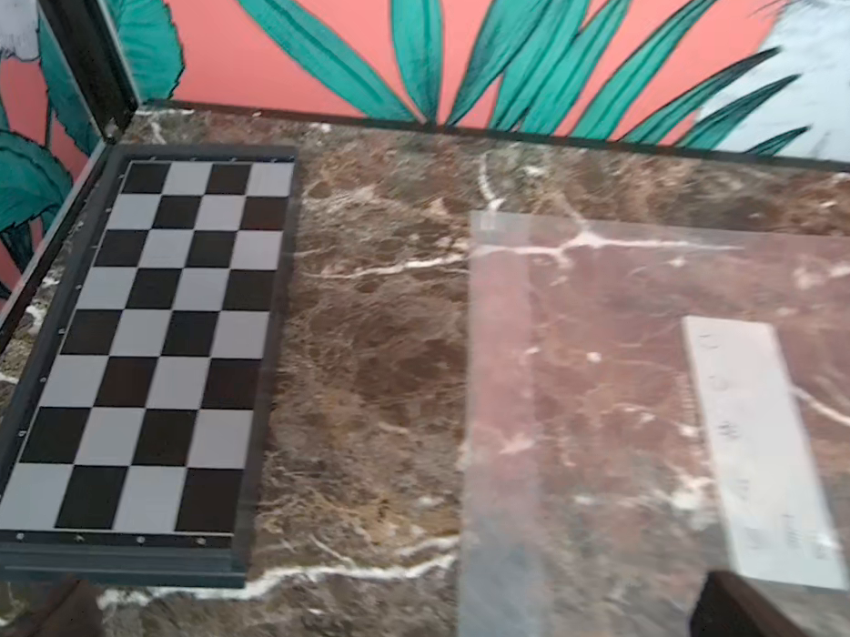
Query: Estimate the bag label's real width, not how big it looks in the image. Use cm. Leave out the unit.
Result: 5.8
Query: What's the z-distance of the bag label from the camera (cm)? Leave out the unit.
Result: 33.2
